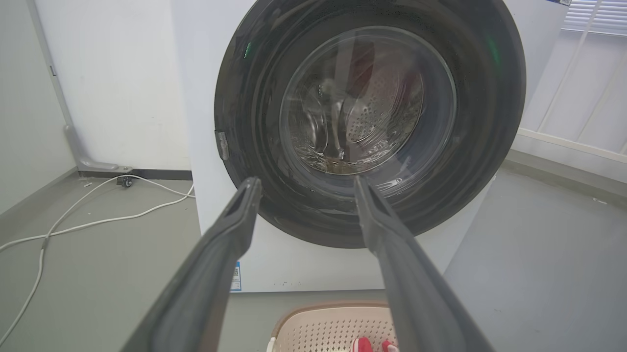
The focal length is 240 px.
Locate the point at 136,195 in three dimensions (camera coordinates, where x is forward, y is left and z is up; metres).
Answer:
(1.000, 0.747, -0.113)

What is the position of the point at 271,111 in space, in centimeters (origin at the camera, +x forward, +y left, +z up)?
(39.7, 6.9, 9.4)

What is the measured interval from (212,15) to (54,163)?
1083 mm

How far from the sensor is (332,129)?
483mm

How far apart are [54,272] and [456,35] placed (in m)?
1.11

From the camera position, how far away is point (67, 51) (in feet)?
2.65

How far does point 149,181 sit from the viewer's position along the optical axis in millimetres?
1094

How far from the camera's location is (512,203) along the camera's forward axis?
3.747ft

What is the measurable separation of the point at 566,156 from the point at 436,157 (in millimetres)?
1476

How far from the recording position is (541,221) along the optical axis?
1.02m

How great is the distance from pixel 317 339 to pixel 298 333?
53 millimetres

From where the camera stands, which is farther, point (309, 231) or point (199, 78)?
point (309, 231)

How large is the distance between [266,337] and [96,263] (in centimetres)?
56.5

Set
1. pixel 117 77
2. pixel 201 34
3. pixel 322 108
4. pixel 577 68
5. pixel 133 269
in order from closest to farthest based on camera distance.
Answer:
pixel 201 34 → pixel 322 108 → pixel 133 269 → pixel 117 77 → pixel 577 68

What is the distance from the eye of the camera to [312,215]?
1.591 feet

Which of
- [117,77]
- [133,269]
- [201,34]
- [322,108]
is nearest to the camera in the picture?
[201,34]

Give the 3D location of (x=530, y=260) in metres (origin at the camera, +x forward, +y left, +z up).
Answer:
(0.818, -0.772, -0.329)

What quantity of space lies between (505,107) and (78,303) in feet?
3.39

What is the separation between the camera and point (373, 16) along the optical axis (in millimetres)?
346

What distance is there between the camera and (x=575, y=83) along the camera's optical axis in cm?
117.7

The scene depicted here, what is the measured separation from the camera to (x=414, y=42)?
36.8 centimetres

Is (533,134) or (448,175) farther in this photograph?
(533,134)

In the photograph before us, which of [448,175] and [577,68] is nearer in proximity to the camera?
[448,175]
